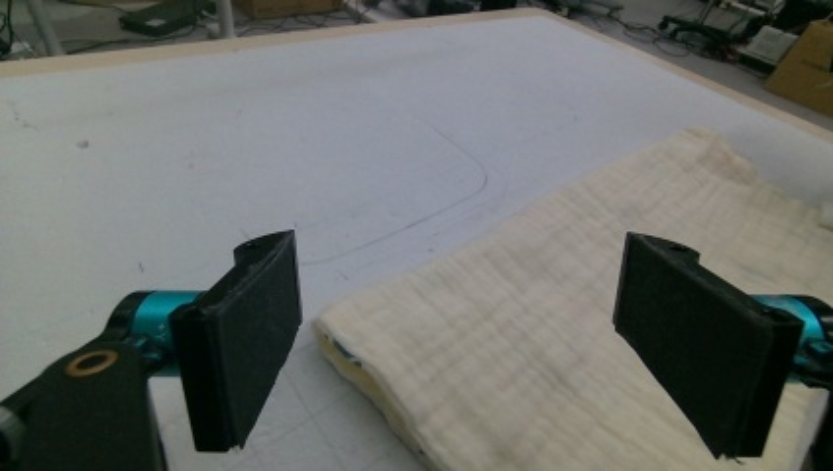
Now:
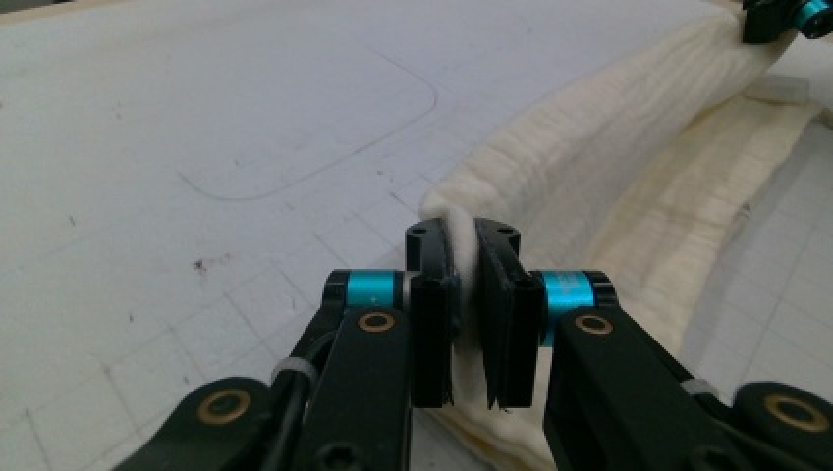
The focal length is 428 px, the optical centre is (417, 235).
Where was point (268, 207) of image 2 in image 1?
[323, 274]
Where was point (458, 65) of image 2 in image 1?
[508, 147]
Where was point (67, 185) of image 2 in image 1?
[140, 230]
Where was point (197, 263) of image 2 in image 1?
hidden
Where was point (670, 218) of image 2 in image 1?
hidden
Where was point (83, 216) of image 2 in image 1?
[151, 264]
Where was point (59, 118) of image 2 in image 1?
[138, 163]
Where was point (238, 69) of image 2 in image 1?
[303, 130]
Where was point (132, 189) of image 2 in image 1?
[198, 241]
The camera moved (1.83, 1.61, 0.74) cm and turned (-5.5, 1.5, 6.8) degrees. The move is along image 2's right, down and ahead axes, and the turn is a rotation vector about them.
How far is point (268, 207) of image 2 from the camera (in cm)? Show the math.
Same point in image 1: (323, 274)
Lens distortion: small
Corrected for the turn = (323, 274) rotated by (5.5, -1.5, -6.8) degrees = (315, 245)
Disparity in x = 315 - 268 = 47 px
Pixels from centre = 315 - 417 = -102 px
Depth = (focal length × move right - pixels from centre × move ahead) / disparity = (428 × 1.83 - (-102) × 0.74) / 47 = (783.24 - (-75.48)) / 47 = 858.72 / 47 = 18.3 cm
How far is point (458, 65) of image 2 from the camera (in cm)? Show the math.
Same point in image 1: (508, 147)
Lens distortion: small
Corrected for the turn = (508, 147) rotated by (5.5, -1.5, -6.8) degrees = (485, 94)
Disparity in y = 94 - 65 = 29 px
Pixels from centre = 94 - 235 = -141 px
Depth = (focal length × move down - pixels from centre × move ahead) / disparity = (428 × 1.61 - (-141) × 0.74) / 29 = (689.08 - (-104.34)) / 29 = 793.42 / 29 = 27.4 cm
